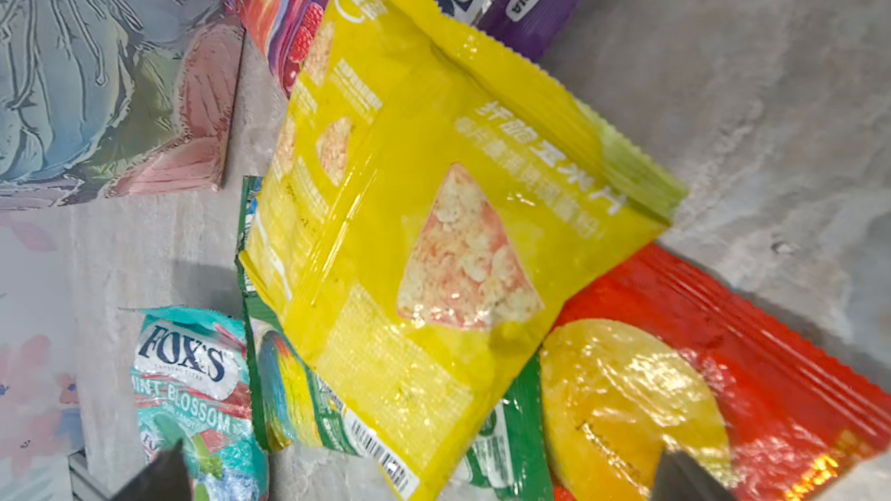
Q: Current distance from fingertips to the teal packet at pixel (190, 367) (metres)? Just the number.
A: 0.263
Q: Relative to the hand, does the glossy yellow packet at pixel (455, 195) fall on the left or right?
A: right
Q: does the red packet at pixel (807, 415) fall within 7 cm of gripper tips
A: No
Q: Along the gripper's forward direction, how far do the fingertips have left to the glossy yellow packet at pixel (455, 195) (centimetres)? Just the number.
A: 6.1
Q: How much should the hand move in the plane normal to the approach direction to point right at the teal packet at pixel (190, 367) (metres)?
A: 0.138 to the left and 0.143 down
